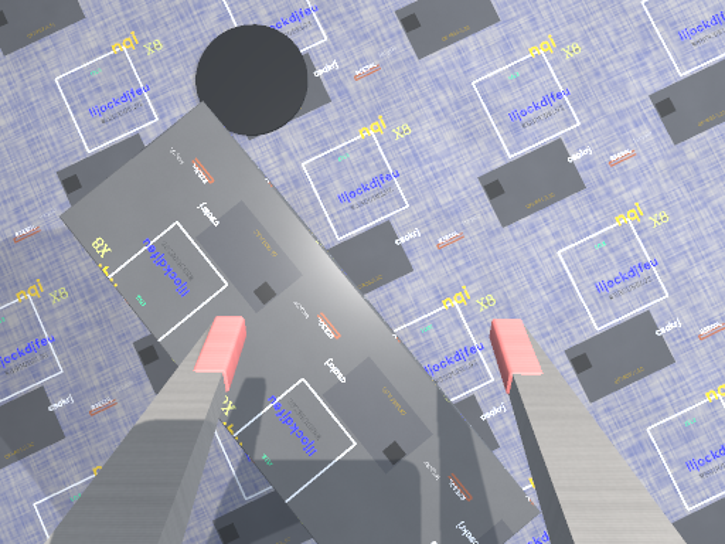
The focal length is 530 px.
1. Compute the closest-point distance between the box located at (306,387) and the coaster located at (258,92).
Roughly 4.9 cm.
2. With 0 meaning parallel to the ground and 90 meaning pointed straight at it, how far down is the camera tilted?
Roughly 87°.
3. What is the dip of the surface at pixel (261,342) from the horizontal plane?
Roughly 0°.
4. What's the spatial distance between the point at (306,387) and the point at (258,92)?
Roughly 30.8 cm.
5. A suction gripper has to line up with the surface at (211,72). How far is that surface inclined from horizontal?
Roughly 0°.
